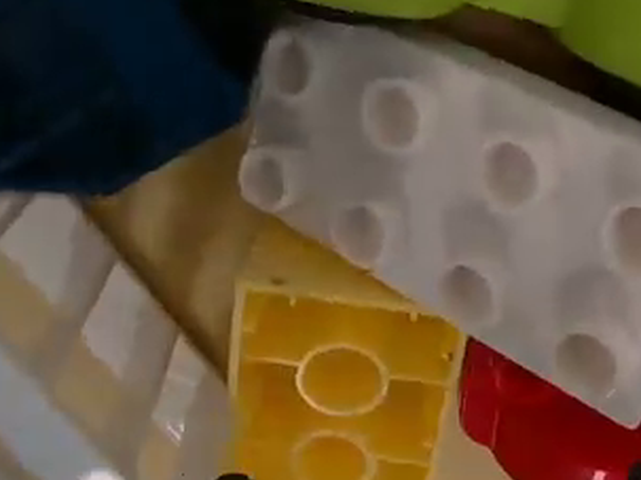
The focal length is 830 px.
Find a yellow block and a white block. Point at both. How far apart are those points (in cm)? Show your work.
Yellow block: at (339, 419), depth: about 12.5 cm
White block: at (485, 195), depth: about 10.0 cm
Difference across the image: about 3.9 cm
Depth difference = 12.5 - 10.0 = 2.5 cm
Total distance = sqrt(difference across the image^2 + depth difference^2) = sqrt(3.9^2 + 2.5^2) = 4.6 cm
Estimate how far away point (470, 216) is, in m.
0.102
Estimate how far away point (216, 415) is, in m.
0.139
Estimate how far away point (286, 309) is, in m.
0.118
